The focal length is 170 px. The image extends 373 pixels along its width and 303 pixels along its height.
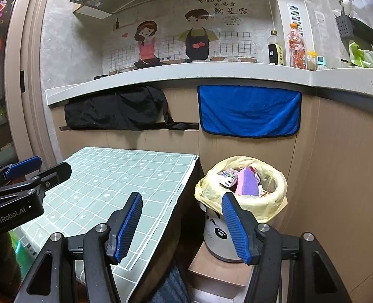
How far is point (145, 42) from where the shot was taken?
1.03 m

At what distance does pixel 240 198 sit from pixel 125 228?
34.0 cm

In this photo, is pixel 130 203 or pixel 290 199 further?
pixel 290 199

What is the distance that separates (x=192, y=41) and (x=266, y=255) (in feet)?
3.96

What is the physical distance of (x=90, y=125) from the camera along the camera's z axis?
2.335ft

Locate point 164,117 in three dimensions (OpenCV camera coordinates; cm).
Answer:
(-8.0, -12.3, 58.1)

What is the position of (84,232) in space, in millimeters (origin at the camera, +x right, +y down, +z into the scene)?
(-221, 178, 279)

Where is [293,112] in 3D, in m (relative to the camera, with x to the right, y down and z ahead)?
(0.364, -0.133, 0.466)

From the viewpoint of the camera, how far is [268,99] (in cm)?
47.8

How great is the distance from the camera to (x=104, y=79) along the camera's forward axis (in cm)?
58.3

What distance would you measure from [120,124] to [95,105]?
0.656 ft

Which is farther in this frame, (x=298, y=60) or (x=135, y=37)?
(x=135, y=37)

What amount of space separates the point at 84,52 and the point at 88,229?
130.6 cm

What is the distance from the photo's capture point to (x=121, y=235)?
0.07 meters

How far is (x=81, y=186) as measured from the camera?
1.458ft

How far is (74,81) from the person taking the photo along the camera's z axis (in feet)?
3.06

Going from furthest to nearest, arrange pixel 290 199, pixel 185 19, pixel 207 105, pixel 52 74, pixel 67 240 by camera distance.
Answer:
pixel 185 19 → pixel 52 74 → pixel 290 199 → pixel 207 105 → pixel 67 240

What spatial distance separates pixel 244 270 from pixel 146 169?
0.49 m

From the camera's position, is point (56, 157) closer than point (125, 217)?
No

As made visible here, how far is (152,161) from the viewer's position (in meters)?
0.59

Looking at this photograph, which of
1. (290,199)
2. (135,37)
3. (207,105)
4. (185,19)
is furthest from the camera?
(135,37)

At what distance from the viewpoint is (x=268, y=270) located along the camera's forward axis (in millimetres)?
50

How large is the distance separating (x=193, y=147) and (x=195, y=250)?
0.41 meters
